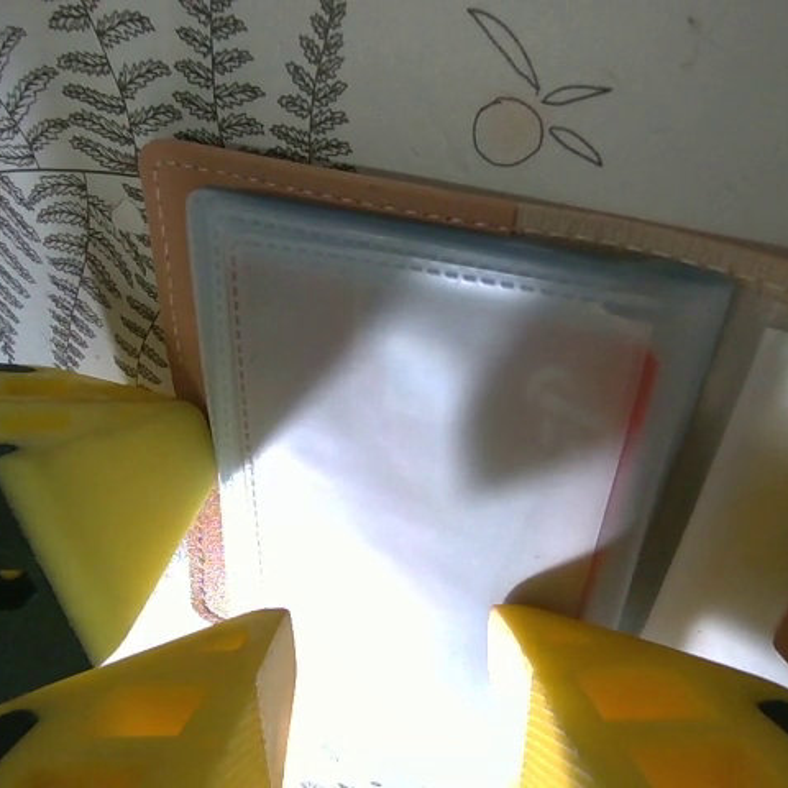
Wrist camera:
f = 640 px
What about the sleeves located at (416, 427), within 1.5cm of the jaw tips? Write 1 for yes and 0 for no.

0

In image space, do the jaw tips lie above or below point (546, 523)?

below

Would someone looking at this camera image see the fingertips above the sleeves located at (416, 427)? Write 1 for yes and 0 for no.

0

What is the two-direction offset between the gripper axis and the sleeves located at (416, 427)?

0.3cm right, then 3.0cm up

